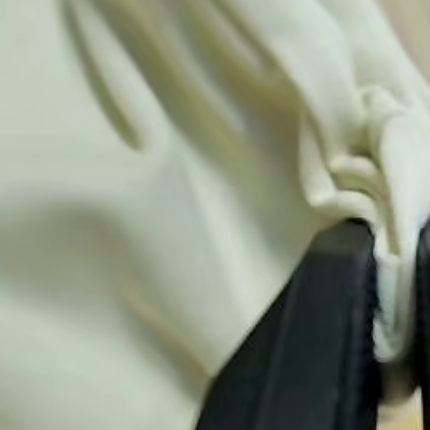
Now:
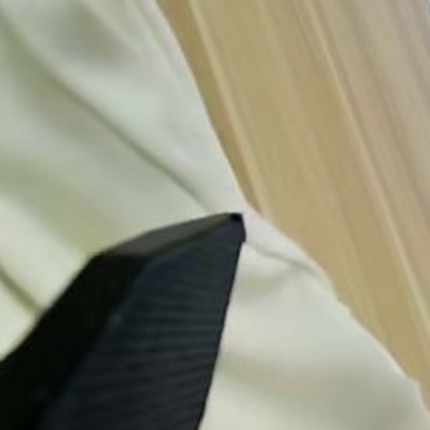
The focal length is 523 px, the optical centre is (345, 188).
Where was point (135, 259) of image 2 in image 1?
on the gripper
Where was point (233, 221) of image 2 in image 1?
on the gripper
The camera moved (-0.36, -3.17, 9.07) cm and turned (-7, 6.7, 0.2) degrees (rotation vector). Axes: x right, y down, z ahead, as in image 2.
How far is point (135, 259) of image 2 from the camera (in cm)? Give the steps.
In image 1: it moves with the camera, so can't triangulate
Estimated depth ≈ 6.7 cm
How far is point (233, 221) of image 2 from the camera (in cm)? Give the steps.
In image 1: it moves with the camera, so can't triangulate
Estimated depth ≈ 9.4 cm
